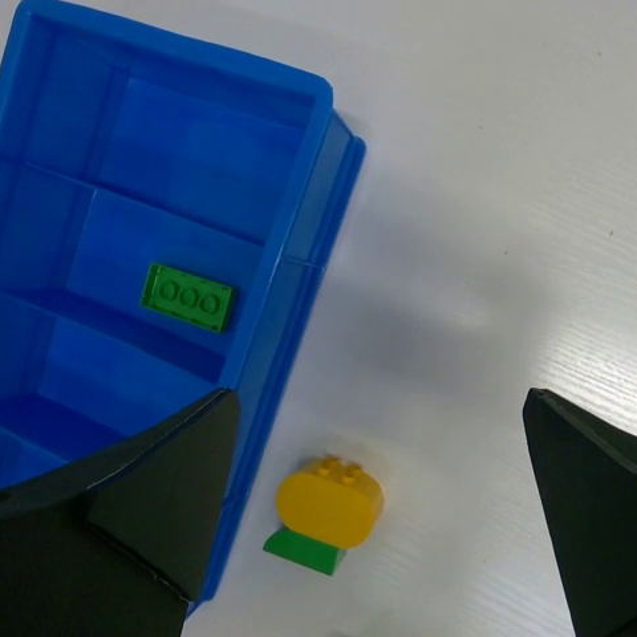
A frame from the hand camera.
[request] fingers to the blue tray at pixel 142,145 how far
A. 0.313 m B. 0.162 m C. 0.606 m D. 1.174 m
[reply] A
